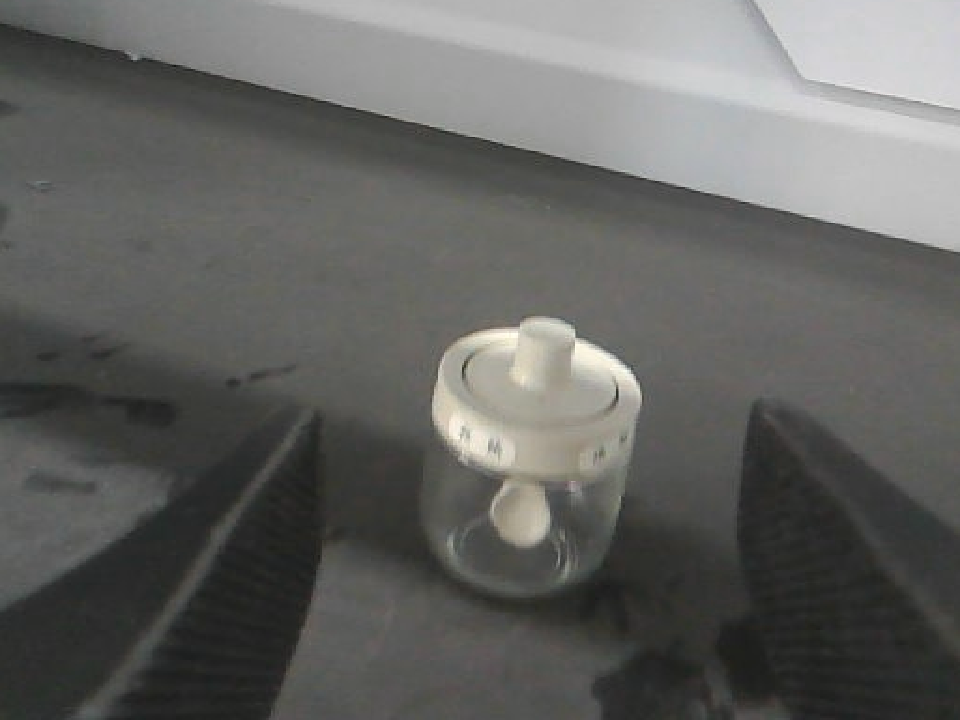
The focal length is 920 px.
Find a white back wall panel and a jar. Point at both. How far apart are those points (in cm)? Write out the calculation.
White back wall panel: at (554, 0), depth ≈ 88.2 cm
Jar: at (532, 460), depth ≈ 33.0 cm
Difference in the image plane ≈ 31.0 cm
Depth difference = 88.2 - 33.0 = 55.2 cm
Distance = √(difference in the image plane² + depth difference²) = √(31.0² + 55.2²) = 63.3 cm
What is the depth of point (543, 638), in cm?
34.9
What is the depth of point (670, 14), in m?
0.850
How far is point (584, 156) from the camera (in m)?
0.927
